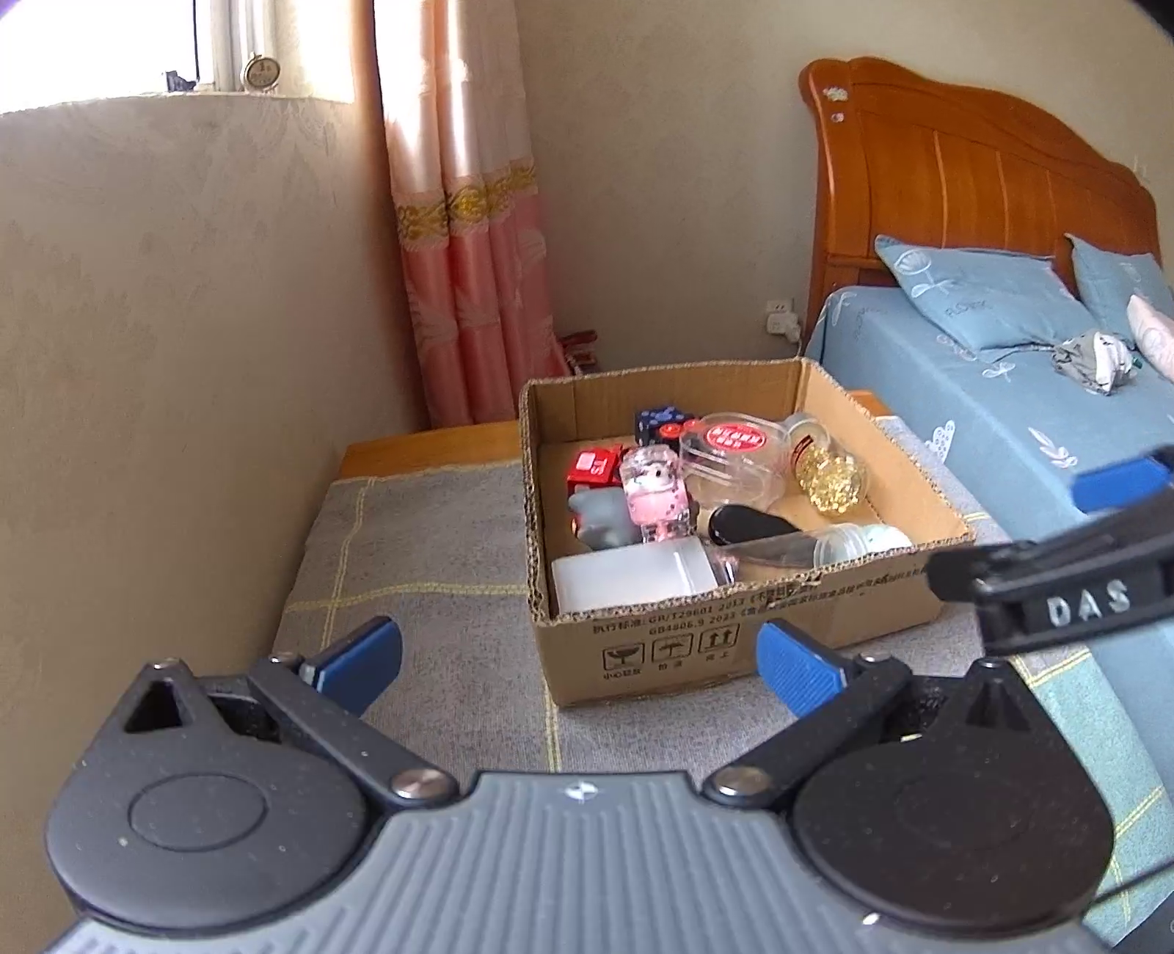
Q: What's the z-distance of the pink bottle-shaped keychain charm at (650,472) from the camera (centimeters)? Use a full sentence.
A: In this image, the depth of the pink bottle-shaped keychain charm at (650,472) is roughly 30.0 centimeters.
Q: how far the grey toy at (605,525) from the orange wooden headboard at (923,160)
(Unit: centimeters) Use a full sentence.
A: The orange wooden headboard at (923,160) lies at a distance from the grey toy at (605,525) of about 142.8 centimeters.
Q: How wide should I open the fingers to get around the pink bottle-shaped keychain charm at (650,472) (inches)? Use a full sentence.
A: A grasp on the pink bottle-shaped keychain charm at (650,472) requires a jaw opening of about 1.3 inches.
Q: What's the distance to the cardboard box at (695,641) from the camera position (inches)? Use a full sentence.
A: The depth of the cardboard box at (695,641) is 10.2 inches.
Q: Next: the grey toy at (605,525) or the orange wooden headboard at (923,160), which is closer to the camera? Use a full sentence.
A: In this photo, of the grey toy at (605,525) and the orange wooden headboard at (923,160), the one closer to the camera is the grey toy.
